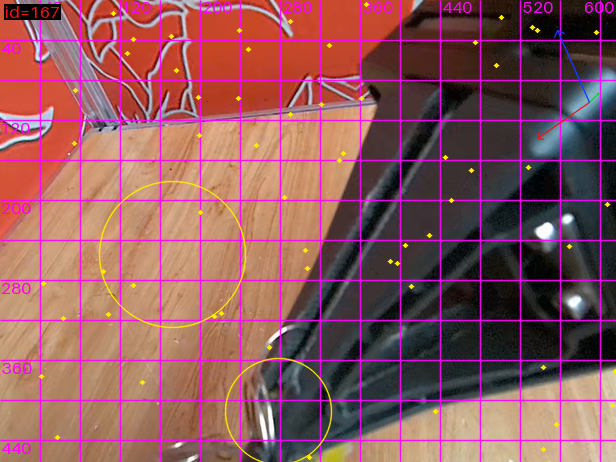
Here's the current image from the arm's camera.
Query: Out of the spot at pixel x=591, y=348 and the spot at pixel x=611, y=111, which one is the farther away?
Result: The spot at pixel x=591, y=348
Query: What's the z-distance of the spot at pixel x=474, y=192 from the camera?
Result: About 7.5 cm
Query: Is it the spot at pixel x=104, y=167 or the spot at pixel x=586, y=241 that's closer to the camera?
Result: The spot at pixel x=586, y=241
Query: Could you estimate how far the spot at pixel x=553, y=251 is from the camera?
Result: About 8.8 cm
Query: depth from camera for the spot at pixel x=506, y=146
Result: About 7.3 cm
